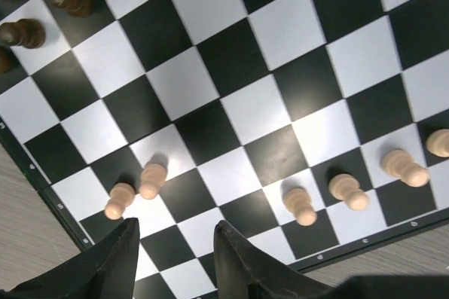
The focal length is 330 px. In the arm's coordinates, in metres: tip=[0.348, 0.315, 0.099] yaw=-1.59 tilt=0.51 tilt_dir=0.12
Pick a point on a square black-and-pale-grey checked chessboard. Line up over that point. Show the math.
Square black-and-pale-grey checked chessboard: at (267, 92)
Where the gripper would land: (183, 176)
Gap right in the picture ~ 0.049 m
Gap up in the picture ~ 0.053 m
Picture right, in the arm's axes = (cos(yaw), sin(yaw)) = (cos(-1.59), sin(-1.59)) = (-0.019, -1.000)
Picture up, in the arm's axes = (-sin(yaw), cos(yaw)) = (1.000, -0.019)
Move = gap right * picture right + gap up * picture up = 0.049 * (-0.019, -1.000) + 0.053 * (1.000, -0.019) = (0.052, -0.050) m
New position = tip + move = (0.348, 0.315) + (0.052, -0.050) = (0.400, 0.265) m
Distance to move = sqrt(0.052**2 + (-0.050)**2) = 0.072 m
Lined up before the move (within 0.02 m)? 0.072 >= 0.02, so no
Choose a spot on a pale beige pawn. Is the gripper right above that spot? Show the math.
Pale beige pawn: at (447, 143)
Where the gripper would land: (183, 176)
Gap right in the picture ~ 0.146 m
Gap up in the picture ~ 0.028 m
Picture right, in the arm's axes = (cos(yaw), sin(yaw)) = (cos(-1.59), sin(-1.59)) = (-0.019, -1.000)
Picture up, in the arm's axes = (-sin(yaw), cos(yaw)) = (1.000, -0.019)
Move = gap right * picture right + gap up * picture up = 0.146 * (-0.019, -1.000) + 0.028 * (1.000, -0.019) = (0.025, -0.147) m
New position = tip + move = (0.348, 0.315) + (0.025, -0.147) = (0.373, 0.168) m
Distance to move = sqrt(0.025**2 + (-0.147)**2) = 0.149 m
Lined up (within 0.02 m)? 0.149 >= 0.02, so no
